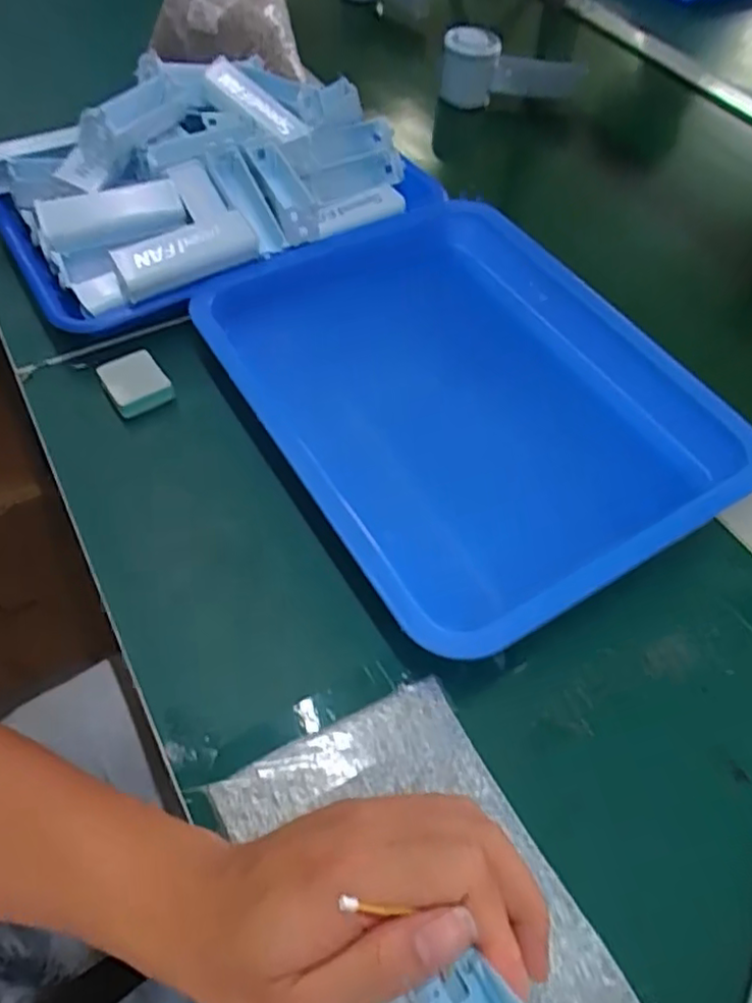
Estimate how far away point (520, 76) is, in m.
0.688
